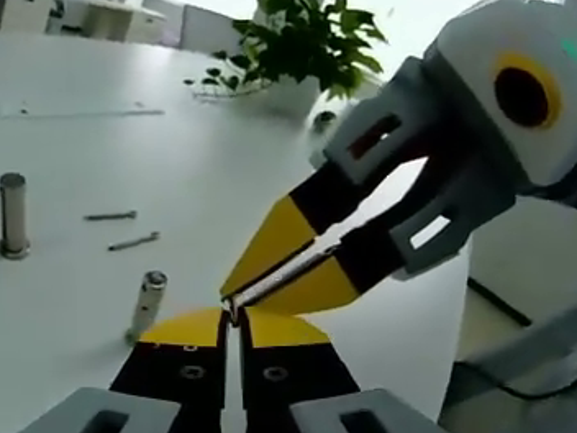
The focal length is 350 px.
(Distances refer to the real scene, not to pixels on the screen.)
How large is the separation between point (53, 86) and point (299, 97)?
1.956 ft

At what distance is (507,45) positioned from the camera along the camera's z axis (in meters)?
0.083

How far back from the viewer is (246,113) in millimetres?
777

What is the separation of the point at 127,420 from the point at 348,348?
0.849 feet

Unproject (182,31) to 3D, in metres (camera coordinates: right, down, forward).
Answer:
(-0.499, -0.898, 1.467)

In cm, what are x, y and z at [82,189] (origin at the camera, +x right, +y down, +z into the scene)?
(-20.5, -2.2, 30.4)

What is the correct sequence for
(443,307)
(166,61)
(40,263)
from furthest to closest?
(166,61) → (443,307) → (40,263)

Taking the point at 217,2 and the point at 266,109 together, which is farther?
the point at 217,2

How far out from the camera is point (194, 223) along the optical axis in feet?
1.135

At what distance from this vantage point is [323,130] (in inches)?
36.53

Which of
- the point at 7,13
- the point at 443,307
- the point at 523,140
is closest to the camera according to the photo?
the point at 523,140

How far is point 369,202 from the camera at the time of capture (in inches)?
23.84

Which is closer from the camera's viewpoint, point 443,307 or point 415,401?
point 415,401

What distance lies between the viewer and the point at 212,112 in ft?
2.240

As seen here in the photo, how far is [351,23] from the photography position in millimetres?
773

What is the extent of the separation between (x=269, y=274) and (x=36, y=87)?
555 mm

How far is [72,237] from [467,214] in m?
0.279

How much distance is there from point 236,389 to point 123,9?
3546 mm

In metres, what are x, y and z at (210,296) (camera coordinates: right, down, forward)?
(-0.061, 0.066, 0.275)

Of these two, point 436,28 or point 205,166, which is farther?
point 436,28

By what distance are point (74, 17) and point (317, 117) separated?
13.334 feet

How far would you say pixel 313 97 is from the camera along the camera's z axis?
875mm

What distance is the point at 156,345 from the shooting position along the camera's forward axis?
0.085 meters
